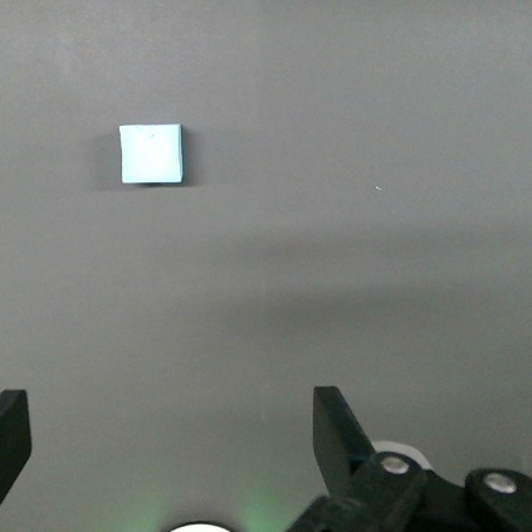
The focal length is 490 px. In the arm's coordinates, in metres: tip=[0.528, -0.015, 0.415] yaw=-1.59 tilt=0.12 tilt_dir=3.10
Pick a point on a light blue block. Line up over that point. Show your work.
Light blue block: at (151, 147)
Spot straight below the gripper: (195, 215)
Offset right in the picture ≈ -0.043 m
Offset up in the picture ≈ 0.081 m
Picture right, in the arm's axes = (cos(yaw), sin(yaw)) = (cos(-1.59), sin(-1.59)) = (-0.019, -1.000)
Picture up, in the arm's axes = (-sin(yaw), cos(yaw)) = (1.000, -0.019)
Move = offset right × picture right + offset up × picture up = -0.043 × (-0.019, -1.000) + 0.081 × (1.000, -0.019) = (0.082, 0.041) m
Goal = tip + move = (0.528, -0.015) + (0.082, 0.041) = (0.610, 0.026) m
Length of the move = √(0.082² + 0.041²) = 0.092 m
Lined up already (within 0.02 m)? 0.092 ≥ 0.02, so no
